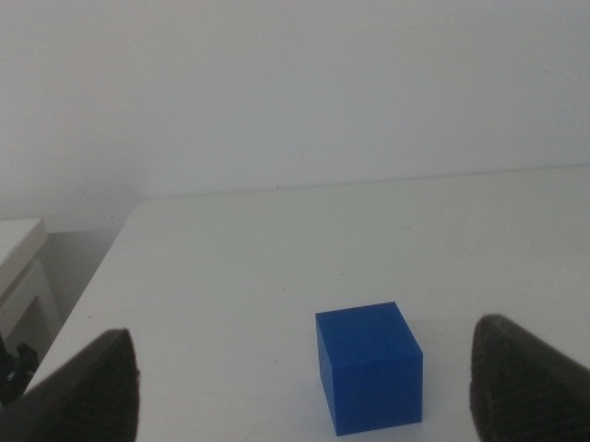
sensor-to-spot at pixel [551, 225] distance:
0.51 m
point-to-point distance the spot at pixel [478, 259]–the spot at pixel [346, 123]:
0.23 m
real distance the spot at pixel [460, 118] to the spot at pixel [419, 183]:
0.08 m
